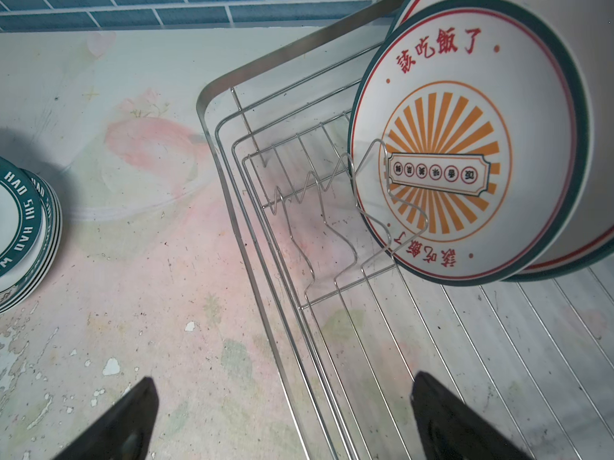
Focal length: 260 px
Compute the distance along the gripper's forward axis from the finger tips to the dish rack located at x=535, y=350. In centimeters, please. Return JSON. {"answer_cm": 11.0}
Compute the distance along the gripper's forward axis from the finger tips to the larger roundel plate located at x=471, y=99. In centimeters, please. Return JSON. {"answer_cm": 12.2}
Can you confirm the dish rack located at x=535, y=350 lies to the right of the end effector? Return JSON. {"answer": true}
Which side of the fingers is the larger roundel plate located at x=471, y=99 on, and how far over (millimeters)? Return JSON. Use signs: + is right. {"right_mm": 123}
